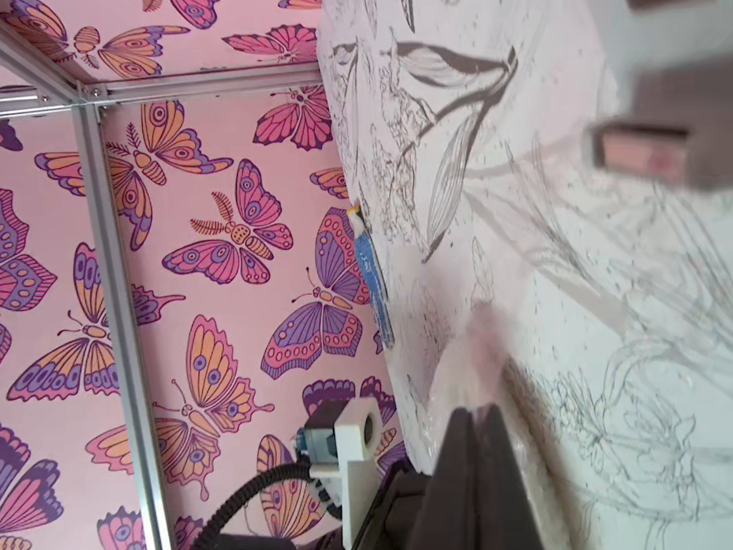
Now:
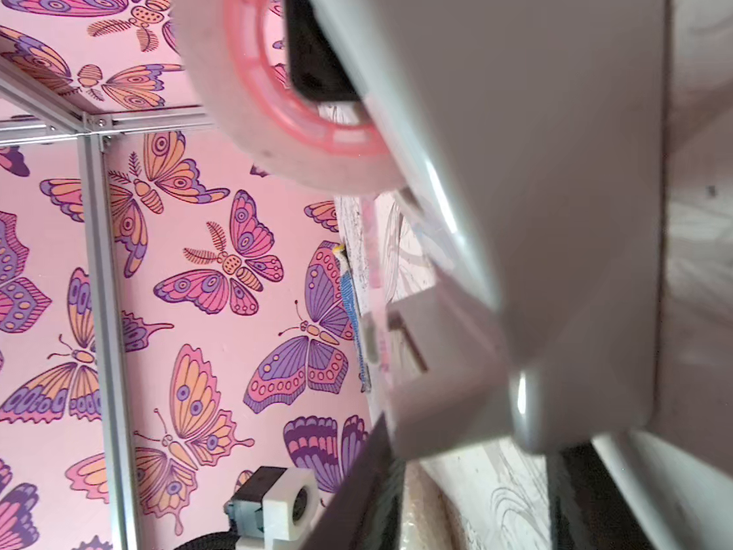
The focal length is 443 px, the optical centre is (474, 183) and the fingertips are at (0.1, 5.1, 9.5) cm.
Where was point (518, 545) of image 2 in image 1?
[649, 391]
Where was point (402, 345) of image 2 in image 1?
[632, 144]
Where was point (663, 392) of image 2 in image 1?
out of view
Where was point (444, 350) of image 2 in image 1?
[707, 111]
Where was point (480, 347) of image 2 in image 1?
out of view
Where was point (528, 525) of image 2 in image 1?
[669, 364]
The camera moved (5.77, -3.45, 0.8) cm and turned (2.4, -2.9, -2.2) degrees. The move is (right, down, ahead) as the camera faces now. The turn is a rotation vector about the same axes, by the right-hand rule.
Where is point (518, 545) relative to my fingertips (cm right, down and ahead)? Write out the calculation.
Same point in image 1: (649, 391)
Lens distortion: small
Corrected for the turn = (649, 391) rotated by (-2.4, 2.9, 2.2) degrees = (671, 426)
Disparity in x = 671 - 518 = 153 px
Pixels from centre = 671 - 474 = 197 px
Depth = (focal length * move right - pixels from centre * move ahead) / disparity = (443 * 5.77 - 197 * 0.8) / 153 = (2556.11 - 157.6) / 153 = 2398.51 / 153 = 15.7 cm
Right of the camera ≈ 1.6 cm
Down from the camera ≈ 12.0 cm
From the fingertips = (right, down, depth) - fingertips = (1.6, 12.0, 15.7) - (0.1, 5.1, 9.5) = (1.5, 6.9, 6.2) cm
Between the fingers? no
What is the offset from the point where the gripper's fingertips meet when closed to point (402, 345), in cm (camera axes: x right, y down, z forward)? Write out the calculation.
Same point in image 1: (632, 144)
Lens distortion: small
Corrected for the turn = (632, 144) rotated by (-2.4, 2.9, 2.2) degrees = (658, 169)
Disparity in x = 658 - 402 = 256 px
Pixels from centre = 658 - 474 = 184 px
Depth = (focal length * move right - pixels from centre * move ahead) / disparity = (443 * 5.77 - 184 * 0.8) / 256 = (2556.11 - 147.2) / 256 = 2408.91 / 256 = 9.4 cm
Right of the camera ≈ -1.5 cm
Down from the camera ≈ 3.2 cm
From the fingertips = (right, down, depth) - fingertips = (-1.5, 3.2, 9.4) - (0.1, 5.1, 9.5) = (-1.6, -1.9, -0.1) cm
Between the fingers? maybe
